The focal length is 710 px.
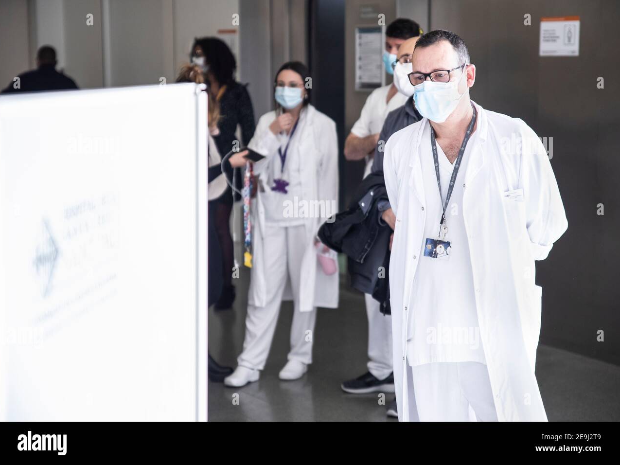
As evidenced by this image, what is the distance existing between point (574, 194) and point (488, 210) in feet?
8.50

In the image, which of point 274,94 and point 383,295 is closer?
point 383,295

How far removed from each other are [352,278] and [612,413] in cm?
170

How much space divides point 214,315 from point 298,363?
1568 mm

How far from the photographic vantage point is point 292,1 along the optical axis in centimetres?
660

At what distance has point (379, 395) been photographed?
13.4 ft

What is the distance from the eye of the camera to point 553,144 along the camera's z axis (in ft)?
15.6

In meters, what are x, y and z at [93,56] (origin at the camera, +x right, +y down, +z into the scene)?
(-1.71, -1.38, 5.62)

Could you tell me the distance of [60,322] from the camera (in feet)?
2.69

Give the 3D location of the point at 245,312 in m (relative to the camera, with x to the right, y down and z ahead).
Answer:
(-0.53, 0.66, 5.88)

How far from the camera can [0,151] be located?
72 cm

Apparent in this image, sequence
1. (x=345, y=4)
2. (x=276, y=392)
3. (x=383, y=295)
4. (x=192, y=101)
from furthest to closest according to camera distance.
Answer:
(x=345, y=4) > (x=276, y=392) > (x=383, y=295) > (x=192, y=101)

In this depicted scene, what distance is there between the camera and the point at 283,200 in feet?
13.9

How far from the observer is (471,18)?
4.98 m

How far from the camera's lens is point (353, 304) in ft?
20.2

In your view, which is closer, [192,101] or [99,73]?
[192,101]

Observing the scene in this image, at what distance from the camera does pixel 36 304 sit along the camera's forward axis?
78cm

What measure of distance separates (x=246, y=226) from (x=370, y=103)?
3.43ft

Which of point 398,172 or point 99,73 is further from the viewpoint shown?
point 99,73

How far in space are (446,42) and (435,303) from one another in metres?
0.88

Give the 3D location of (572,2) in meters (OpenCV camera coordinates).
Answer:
(1.68, -1.47, 4.57)

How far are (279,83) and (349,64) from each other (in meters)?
1.99

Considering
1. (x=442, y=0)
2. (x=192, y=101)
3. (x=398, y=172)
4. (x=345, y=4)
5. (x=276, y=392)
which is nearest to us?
(x=192, y=101)
